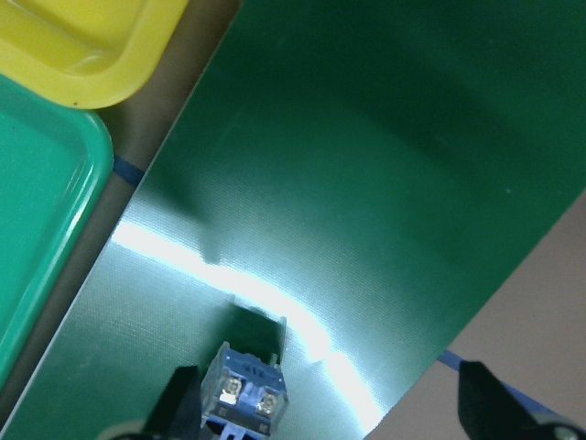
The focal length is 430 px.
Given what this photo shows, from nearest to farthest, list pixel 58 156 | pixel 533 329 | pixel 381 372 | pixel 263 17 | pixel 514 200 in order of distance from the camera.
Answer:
pixel 263 17
pixel 514 200
pixel 381 372
pixel 58 156
pixel 533 329

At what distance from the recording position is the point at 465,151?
0.163 metres

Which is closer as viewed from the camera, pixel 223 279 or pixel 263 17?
pixel 263 17

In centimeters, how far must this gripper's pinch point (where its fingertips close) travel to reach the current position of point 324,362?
3.4

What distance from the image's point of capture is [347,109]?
157 mm

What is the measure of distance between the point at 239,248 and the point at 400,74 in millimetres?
90

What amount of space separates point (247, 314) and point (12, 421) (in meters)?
0.125

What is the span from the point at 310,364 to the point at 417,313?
0.174 ft

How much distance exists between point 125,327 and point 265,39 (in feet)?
0.429

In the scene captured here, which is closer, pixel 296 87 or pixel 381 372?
pixel 296 87

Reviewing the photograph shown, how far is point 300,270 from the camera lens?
0.582 ft

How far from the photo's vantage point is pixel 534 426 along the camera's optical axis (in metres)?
0.108

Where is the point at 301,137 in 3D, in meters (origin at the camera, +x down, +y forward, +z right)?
(-0.031, 0.160, 0.003)

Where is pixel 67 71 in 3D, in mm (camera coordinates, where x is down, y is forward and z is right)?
(-64, 183, -98)

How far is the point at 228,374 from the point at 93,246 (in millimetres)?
126

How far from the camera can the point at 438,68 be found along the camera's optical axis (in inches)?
6.03

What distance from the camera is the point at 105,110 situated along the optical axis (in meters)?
0.217

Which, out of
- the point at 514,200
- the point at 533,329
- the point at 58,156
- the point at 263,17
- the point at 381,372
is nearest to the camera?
the point at 263,17

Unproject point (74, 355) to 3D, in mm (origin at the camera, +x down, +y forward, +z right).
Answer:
(60, 188, -97)

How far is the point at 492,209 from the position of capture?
0.561ft

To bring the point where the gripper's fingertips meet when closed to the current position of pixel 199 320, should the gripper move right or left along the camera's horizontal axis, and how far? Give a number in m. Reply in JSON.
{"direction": "left", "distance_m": 0.053}

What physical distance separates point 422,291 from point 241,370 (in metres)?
0.082

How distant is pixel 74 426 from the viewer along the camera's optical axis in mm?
201

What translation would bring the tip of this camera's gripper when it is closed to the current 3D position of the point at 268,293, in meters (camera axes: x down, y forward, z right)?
(-0.026, 0.020, -0.023)

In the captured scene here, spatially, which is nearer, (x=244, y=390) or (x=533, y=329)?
(x=244, y=390)

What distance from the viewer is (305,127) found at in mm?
158

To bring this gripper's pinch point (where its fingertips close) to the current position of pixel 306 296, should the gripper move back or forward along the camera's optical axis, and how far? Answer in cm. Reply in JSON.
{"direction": "forward", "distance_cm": 2.2}
